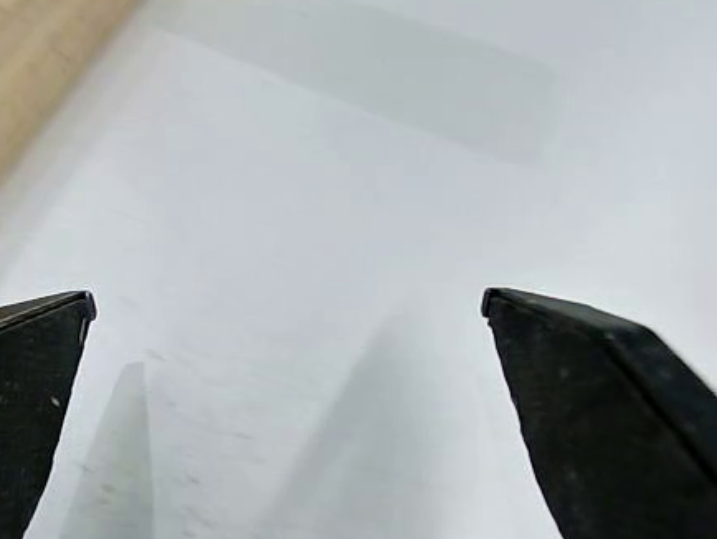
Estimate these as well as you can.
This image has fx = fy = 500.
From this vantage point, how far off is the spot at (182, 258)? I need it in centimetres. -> 11.8 cm.
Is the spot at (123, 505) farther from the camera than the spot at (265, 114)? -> No.
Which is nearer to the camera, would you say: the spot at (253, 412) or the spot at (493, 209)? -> The spot at (253, 412).
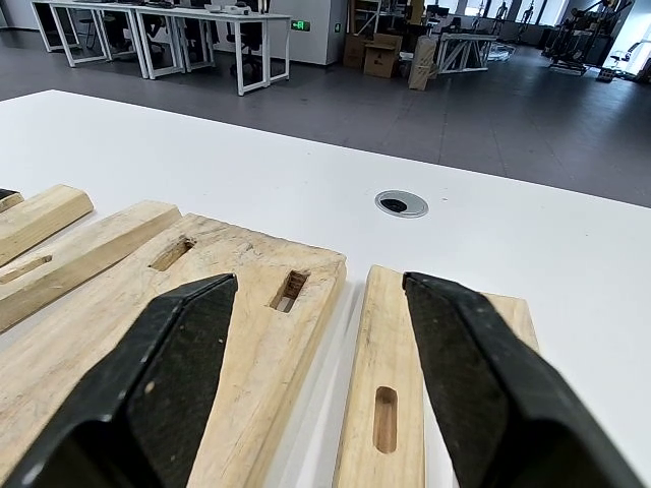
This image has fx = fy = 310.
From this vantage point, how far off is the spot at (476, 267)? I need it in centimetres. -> 27.2 cm.
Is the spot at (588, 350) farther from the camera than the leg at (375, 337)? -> Yes.
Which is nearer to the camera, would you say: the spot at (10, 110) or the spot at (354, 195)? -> The spot at (354, 195).
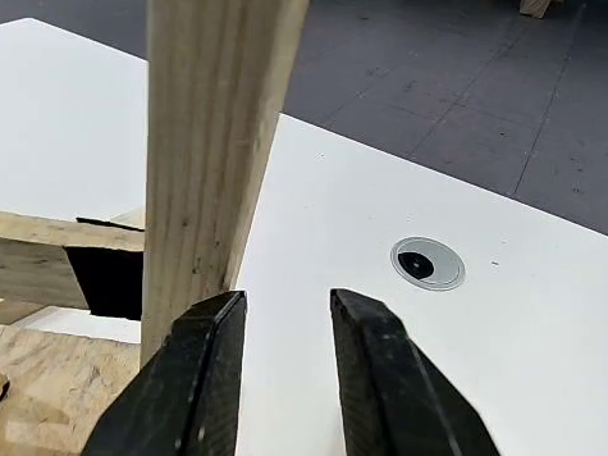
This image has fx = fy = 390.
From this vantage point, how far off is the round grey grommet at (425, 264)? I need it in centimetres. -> 31.2 cm.
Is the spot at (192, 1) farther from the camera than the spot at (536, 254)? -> No.
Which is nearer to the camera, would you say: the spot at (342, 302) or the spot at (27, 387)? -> The spot at (342, 302).
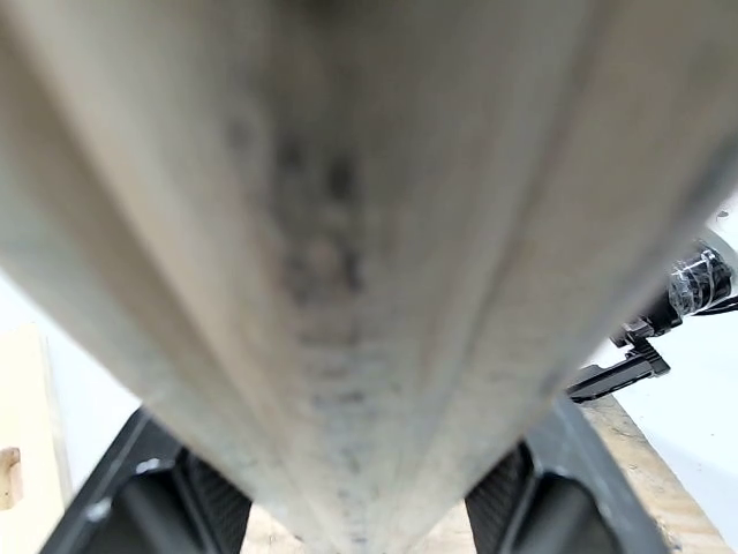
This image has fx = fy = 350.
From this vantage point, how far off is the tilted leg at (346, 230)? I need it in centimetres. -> 3.3 cm.
